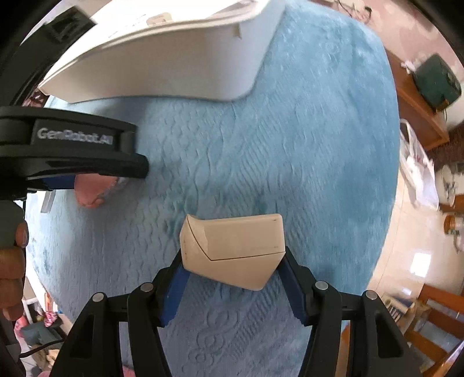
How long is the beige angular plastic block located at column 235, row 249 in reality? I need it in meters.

0.057 m

